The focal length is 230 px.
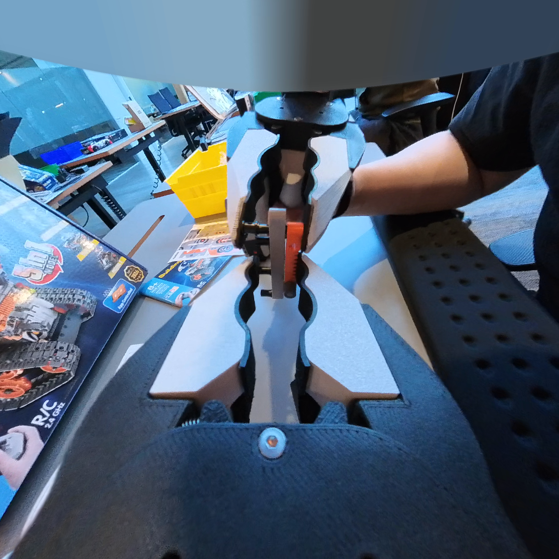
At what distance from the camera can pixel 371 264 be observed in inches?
12.39

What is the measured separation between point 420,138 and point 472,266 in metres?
1.032

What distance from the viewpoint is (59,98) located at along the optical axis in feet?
13.139

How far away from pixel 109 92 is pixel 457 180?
22.614ft

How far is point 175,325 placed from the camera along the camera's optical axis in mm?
85

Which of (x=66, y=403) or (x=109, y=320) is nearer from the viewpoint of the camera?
(x=66, y=403)

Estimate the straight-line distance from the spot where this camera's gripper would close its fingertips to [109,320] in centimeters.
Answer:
29.8

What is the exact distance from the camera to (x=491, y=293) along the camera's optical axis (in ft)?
0.716

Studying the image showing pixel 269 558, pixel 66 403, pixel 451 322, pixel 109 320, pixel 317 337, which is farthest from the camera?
pixel 109 320

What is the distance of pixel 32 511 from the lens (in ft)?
0.669

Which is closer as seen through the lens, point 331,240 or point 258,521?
point 258,521

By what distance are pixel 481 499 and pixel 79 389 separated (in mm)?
396

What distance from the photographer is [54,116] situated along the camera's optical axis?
3.923 meters

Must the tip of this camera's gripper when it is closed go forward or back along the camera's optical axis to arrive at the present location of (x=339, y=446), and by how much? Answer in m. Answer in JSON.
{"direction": "back", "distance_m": 0.103}

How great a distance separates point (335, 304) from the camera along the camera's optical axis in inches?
3.73

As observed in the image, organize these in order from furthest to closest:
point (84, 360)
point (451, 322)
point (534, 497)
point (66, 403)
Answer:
point (84, 360), point (66, 403), point (451, 322), point (534, 497)

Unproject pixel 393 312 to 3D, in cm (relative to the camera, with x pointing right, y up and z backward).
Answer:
(12.4, -3.6, -25.5)

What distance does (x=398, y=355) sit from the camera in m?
0.074

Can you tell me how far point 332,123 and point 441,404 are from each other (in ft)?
0.589

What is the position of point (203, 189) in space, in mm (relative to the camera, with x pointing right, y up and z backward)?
(-167, 198, -513)

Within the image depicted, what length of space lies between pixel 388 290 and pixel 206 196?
43.5cm

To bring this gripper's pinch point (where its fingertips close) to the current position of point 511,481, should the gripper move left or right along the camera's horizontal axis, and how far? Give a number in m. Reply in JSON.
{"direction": "right", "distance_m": 0.136}

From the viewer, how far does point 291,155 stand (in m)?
0.189

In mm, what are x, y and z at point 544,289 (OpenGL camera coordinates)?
(243, -9, -215)

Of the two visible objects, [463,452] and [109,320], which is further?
[109,320]

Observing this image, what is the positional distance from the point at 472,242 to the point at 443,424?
0.950 feet

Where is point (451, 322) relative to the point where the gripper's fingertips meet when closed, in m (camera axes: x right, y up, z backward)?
(0.154, -0.053, -0.057)
